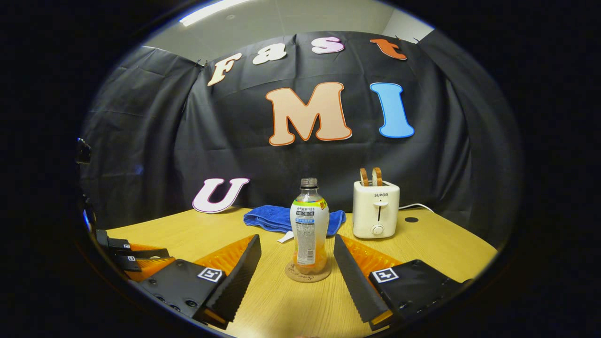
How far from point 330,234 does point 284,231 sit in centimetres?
14.6

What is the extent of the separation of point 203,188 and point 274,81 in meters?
0.79

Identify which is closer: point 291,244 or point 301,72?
point 291,244

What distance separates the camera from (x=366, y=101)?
0.54 m

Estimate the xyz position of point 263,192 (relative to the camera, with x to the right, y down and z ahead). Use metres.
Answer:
(-0.190, 0.115, 0.738)

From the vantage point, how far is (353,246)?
4.56 inches

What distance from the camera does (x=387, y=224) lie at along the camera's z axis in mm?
333

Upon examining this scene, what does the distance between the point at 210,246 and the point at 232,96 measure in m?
0.90

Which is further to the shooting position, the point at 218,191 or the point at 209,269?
the point at 218,191

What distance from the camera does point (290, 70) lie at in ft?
2.07

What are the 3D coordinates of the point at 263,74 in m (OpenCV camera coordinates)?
(-0.217, -0.639, 0.678)

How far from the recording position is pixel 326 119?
608 millimetres

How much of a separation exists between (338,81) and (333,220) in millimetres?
680

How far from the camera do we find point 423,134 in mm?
465

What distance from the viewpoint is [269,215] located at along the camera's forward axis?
0.55 meters

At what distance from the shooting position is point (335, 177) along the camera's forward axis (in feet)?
2.07

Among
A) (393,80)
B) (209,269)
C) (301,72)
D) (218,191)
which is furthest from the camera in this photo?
(218,191)
